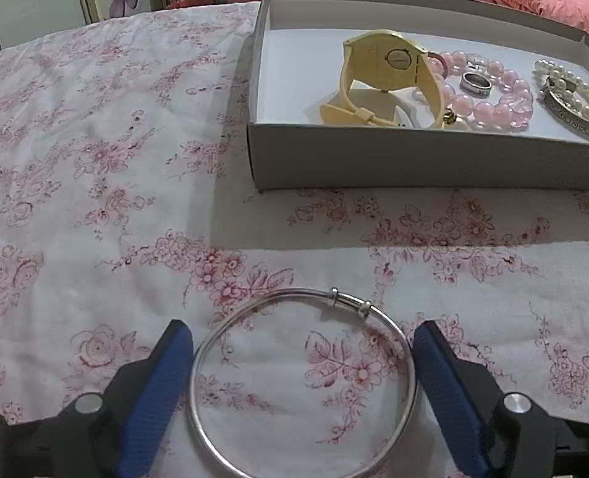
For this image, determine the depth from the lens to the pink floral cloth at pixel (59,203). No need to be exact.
16 cm.

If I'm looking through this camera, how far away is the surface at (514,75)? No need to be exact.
21 cm.

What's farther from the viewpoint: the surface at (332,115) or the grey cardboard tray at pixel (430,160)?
The surface at (332,115).

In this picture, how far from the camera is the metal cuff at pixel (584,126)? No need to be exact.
19 cm.

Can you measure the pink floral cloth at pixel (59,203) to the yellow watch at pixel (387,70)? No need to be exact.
19 cm.

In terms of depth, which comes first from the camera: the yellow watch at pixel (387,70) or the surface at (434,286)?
The surface at (434,286).

